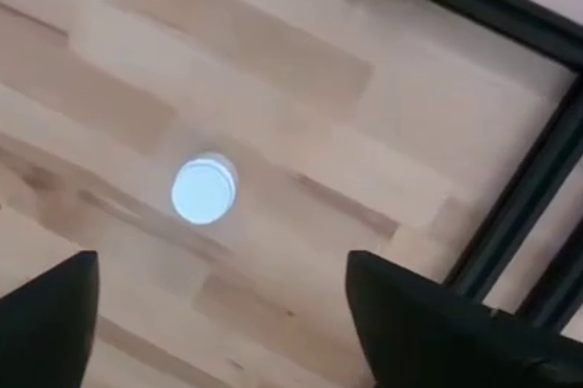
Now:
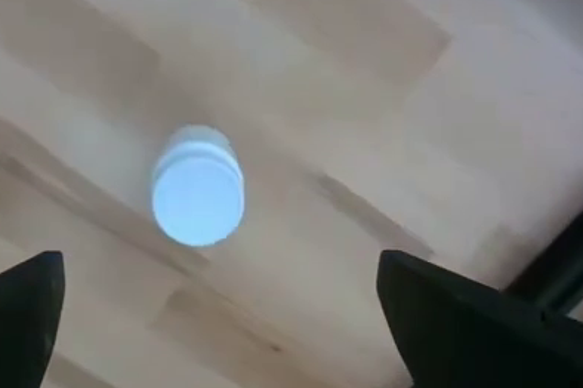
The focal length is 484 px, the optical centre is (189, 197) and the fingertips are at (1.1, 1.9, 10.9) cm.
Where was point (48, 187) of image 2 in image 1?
[111, 208]
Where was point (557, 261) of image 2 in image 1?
[493, 221]
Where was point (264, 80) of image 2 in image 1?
[249, 115]
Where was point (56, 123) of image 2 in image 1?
[114, 164]
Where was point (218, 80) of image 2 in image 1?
[218, 120]
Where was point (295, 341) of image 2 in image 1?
[305, 307]
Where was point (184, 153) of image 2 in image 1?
[200, 172]
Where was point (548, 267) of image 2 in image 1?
[493, 224]
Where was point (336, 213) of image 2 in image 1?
[316, 203]
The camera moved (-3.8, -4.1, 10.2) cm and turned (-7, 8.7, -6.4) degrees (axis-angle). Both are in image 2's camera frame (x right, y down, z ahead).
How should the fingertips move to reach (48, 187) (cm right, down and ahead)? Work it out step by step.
Same point in image 1: (111, 208)
Lens distortion: small
Corrected for the turn = (111, 208) rotated by (7, -8.7, 6.4) degrees = (35, 135)
Parallax in y = 135 - 187 = -52 px
Pixels from centre = 135 - 197 = -62 px
Depth = (focal length * move down - pixels from centre * move ahead) / parallax = (484 * (-4.1) - (-62) * 10.2) / (-52) = (-1984.4 - (-632.4)) / (-52) = -1352 / (-52) = 26.0 cm
Right of the camera = (x - centre x) * depth / focal length = (48 - 189) * 26.0 / 484 = -7.6 cm
Down from the camera = (y - centre y) * depth / focal length = (187 - 197) * 26.0 / 484 = -0.5 cm
From the fingertips = (right, down, depth) - fingertips = (-7.6, -0.5, 26.0) - (1.1, 1.9, 10.9) = (-8.7, -2.4, 15.1) cm
Is that point where the fingertips would close? no
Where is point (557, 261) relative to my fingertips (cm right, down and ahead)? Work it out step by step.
Same point in image 1: (493, 221)
Lens distortion: small
Corrected for the turn = (493, 221) rotated by (7, -8.7, 6.4) degrees = (397, 189)
Parallax in x = 397 - 557 = -160 px
Pixels from centre = 397 - 189 = 208 px
Depth = (focal length * move right - pixels from centre * move ahead) / parallax = (484 * (-3.8) - 208 * 10.2) / (-160) = (-1839.2 - 2121.6) / (-160) = -3960.8 / (-160) = 24.8 cm
Right of the camera ≈ 19.1 cm
Down from the camera ≈ 3.3 cm
From the fingertips = (right, down, depth) - fingertips = (19.1, 3.3, 24.8) - (1.1, 1.9, 10.9) = (18.0, 1.4, 13.9) cm
Is that point where the fingertips would close? no
